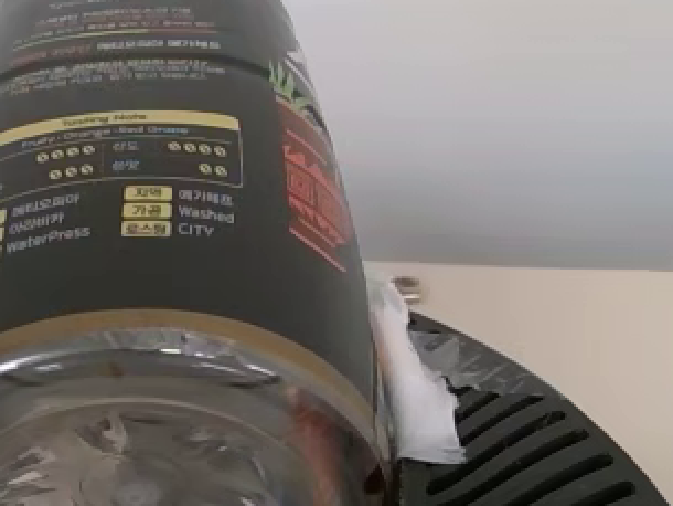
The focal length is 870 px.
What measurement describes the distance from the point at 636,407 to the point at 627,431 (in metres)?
0.01

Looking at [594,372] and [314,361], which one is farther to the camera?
[594,372]

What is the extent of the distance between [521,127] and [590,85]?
0.03m

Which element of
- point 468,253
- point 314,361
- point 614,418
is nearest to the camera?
point 314,361

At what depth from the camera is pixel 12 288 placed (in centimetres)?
8.3

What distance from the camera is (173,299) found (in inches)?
3.26

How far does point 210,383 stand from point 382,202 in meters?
0.29

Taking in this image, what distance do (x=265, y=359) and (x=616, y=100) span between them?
0.953 ft

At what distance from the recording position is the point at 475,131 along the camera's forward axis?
0.35m

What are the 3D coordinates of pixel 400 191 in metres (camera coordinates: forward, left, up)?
(0.363, -0.025, 0.024)

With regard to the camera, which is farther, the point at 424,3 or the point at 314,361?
the point at 424,3

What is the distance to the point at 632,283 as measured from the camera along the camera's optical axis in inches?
12.30

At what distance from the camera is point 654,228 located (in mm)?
370

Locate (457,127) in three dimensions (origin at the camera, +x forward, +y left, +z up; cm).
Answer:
(35.0, -4.5, 4.8)

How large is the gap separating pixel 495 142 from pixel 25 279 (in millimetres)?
287

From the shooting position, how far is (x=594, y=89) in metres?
0.34

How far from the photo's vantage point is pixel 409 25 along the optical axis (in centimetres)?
33.0

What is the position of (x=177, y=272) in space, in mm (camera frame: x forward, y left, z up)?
(85, 16, -2)

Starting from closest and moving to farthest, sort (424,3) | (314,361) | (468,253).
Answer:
(314,361)
(424,3)
(468,253)

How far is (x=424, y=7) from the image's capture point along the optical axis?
32.7 centimetres

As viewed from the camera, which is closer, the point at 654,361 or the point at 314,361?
the point at 314,361

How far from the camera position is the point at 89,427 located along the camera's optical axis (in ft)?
0.27

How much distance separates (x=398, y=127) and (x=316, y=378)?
0.896 feet
